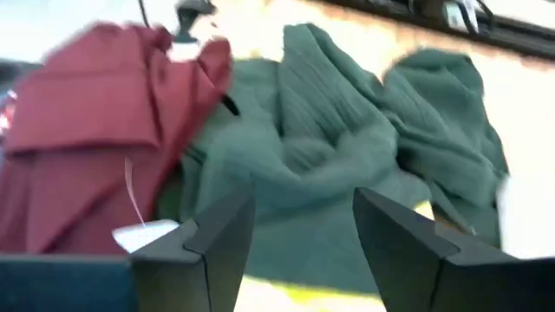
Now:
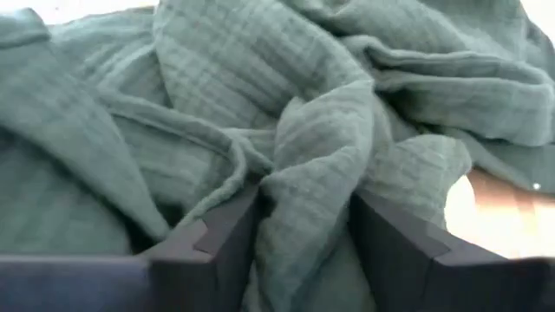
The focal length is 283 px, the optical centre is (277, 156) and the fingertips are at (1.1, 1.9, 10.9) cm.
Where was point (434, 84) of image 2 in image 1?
[425, 150]
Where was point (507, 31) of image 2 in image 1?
[473, 129]
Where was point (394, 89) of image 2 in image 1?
[402, 148]
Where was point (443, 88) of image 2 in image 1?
[429, 154]
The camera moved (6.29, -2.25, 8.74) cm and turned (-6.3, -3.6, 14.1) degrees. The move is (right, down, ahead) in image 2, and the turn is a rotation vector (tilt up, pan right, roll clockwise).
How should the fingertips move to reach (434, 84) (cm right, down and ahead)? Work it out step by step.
Same point in image 1: (425, 150)
Lens distortion: small
Without the rotation = (425, 150) rotated by (6.3, 3.6, -14.1) degrees = (441, 78)
Disparity in x = 441 - 434 = 7 px, too small to triangulate
Depth: about 14.4 cm
Right of the camera = (x - centre x) * depth / focal length = (434 - 277) * 14.4 / 283 = 8.0 cm
Down from the camera = (y - centre y) * depth / focal length = (84 - 156) * 14.4 / 283 = -3.7 cm
Offset = (right, down, depth) - fingertips = (8.0, -3.7, 14.4) - (1.1, 1.9, 10.9) = (6.9, -5.6, 3.5) cm
Would closing now pinch that exact spot? no
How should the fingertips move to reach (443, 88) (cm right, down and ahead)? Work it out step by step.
Same point in image 1: (429, 154)
Lens distortion: small
Without the rotation = (429, 154) rotated by (6.3, 3.6, -14.1) degrees = (446, 81)
Disparity in y = 81 - 88 = -7 px, too small to triangulate
Depth: about 14.6 cm
Right of the camera: about 8.7 cm
Down from the camera: about -3.6 cm
Offset = (right, down, depth) - fingertips = (8.7, -3.6, 14.6) - (1.1, 1.9, 10.9) = (7.6, -5.5, 3.7) cm
Would closing now pinch that exact spot? no
